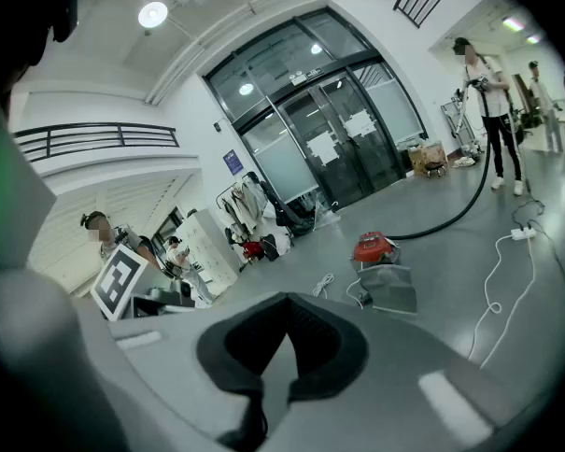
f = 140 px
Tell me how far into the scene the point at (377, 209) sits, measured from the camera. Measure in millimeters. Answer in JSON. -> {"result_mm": 1914}
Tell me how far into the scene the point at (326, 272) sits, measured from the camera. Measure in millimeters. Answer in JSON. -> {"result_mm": 1421}
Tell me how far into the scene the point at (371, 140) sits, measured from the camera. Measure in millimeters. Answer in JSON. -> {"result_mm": 2221}
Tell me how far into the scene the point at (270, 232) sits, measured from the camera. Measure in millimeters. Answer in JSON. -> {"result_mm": 2569}
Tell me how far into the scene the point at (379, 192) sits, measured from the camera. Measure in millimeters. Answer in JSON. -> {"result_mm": 2399}
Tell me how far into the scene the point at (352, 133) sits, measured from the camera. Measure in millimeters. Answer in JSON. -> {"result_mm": 2253}
